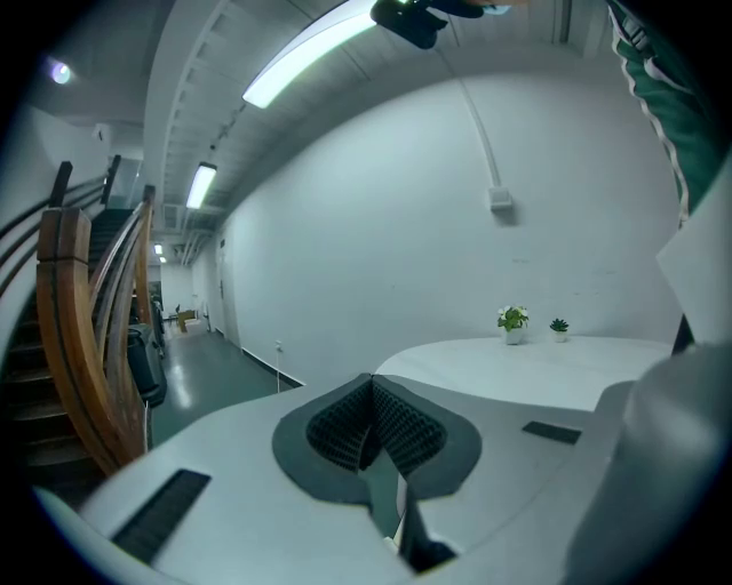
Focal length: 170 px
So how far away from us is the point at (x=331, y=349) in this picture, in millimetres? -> roughly 1168 millimetres
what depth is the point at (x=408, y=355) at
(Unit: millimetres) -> roughly 564 millimetres
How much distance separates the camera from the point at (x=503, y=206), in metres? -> roughly 0.554 metres
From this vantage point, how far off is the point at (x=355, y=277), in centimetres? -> roughly 100.4 centimetres
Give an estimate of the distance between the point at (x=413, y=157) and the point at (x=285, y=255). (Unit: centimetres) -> roughly 119.3 centimetres
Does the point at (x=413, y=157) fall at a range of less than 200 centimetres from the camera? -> yep
